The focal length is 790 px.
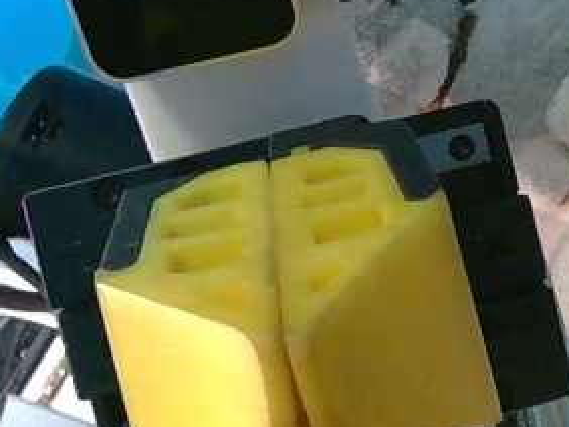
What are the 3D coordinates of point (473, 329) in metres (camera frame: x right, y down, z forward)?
(0.026, 0.016, 0.106)

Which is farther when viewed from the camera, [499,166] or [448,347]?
[499,166]

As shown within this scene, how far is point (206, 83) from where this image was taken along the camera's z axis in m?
0.17

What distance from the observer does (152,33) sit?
15.7 centimetres

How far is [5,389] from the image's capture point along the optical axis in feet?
15.21

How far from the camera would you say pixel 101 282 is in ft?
0.36

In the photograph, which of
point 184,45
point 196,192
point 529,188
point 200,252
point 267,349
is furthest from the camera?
point 529,188

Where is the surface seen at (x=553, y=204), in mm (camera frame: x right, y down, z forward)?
(192, -6, 544)

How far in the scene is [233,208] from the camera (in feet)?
0.40

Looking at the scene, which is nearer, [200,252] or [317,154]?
[200,252]

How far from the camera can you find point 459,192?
0.17 metres

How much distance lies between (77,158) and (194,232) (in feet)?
0.41

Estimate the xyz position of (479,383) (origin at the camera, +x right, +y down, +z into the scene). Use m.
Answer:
(0.026, 0.023, 0.104)

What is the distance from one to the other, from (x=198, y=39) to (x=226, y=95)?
0.054 feet

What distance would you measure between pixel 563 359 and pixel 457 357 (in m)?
0.07

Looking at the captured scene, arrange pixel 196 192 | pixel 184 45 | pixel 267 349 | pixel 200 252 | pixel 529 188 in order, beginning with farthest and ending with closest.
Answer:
pixel 529 188
pixel 184 45
pixel 196 192
pixel 200 252
pixel 267 349

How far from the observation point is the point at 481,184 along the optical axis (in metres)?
0.17

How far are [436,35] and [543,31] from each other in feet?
0.23

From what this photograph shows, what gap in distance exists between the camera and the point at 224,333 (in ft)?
0.30

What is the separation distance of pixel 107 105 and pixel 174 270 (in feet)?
0.48

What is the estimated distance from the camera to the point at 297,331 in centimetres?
8.7

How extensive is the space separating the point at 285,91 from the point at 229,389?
9.2cm

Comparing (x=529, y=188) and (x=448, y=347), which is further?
(x=529, y=188)
